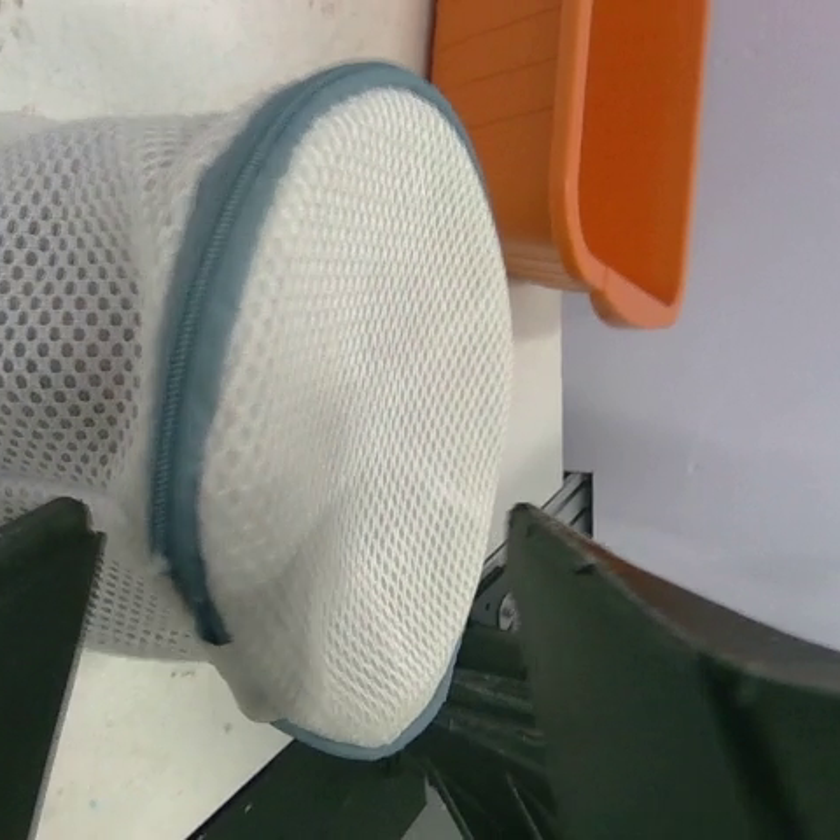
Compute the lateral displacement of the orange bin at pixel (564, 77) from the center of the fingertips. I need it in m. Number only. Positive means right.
+0.121

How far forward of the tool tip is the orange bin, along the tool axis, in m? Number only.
0.286

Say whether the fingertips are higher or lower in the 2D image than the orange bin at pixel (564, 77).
lower

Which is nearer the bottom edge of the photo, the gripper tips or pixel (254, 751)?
pixel (254, 751)

